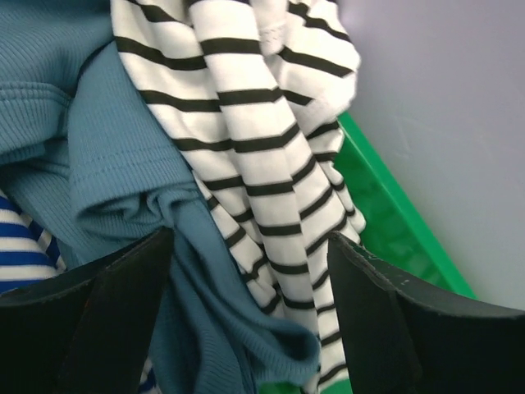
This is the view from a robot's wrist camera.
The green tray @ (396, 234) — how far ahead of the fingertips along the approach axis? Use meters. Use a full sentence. The forward distance from the fingertips along the tool axis to the green tray @ (396, 234) is 0.017 m.
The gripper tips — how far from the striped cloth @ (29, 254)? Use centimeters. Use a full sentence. The gap from the gripper tips to the striped cloth @ (29, 254) is around 8.4 cm.
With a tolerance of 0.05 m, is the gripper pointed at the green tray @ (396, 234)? No.
